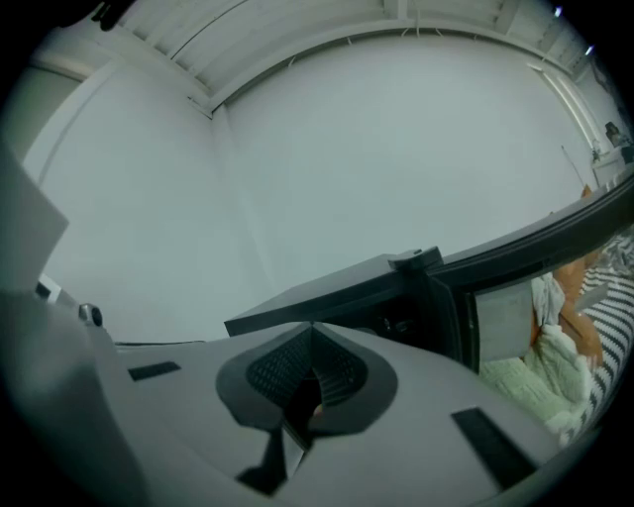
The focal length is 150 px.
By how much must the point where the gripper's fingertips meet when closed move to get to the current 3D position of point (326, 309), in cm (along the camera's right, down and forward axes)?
(2.0, 2.7, 9.2)

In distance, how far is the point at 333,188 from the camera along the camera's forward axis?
0.672m

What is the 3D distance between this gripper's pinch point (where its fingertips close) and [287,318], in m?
0.123

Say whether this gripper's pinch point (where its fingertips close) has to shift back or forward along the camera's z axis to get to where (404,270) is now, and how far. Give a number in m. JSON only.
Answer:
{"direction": "forward", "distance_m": 0.059}

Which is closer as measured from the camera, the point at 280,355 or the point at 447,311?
the point at 280,355

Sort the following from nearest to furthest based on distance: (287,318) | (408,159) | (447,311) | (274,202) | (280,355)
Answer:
(280,355)
(447,311)
(287,318)
(408,159)
(274,202)

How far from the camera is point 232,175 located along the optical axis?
2.693ft

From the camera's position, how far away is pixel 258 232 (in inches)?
30.84

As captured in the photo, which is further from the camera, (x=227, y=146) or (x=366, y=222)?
(x=227, y=146)

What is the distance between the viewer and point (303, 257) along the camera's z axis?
28.32 inches

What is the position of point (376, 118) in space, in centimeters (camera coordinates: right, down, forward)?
(31.3, -69.6, 59.4)

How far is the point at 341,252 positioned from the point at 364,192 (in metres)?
0.290

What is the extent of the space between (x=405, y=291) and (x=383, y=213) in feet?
1.730

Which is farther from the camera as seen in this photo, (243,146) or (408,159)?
(243,146)

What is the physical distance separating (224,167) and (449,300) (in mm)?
1201

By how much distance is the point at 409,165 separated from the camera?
0.567 metres

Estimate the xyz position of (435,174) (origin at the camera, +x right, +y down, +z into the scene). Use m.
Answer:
(0.542, -0.353, 0.534)

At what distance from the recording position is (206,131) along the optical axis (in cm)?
80.1

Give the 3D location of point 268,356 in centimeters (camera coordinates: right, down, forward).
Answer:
(-2.4, 5.2, 6.4)

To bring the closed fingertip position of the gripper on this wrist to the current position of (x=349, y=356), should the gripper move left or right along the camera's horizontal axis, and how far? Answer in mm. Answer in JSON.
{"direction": "right", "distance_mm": 24}

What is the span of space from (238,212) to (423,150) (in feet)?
3.398

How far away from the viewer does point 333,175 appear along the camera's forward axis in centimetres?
67.0

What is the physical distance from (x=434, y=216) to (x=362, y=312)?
628 mm

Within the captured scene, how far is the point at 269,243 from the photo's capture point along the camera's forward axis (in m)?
0.765

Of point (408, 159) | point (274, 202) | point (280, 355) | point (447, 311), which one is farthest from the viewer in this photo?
point (274, 202)

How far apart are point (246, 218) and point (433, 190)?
96.0 centimetres

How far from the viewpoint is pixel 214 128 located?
2.835 feet
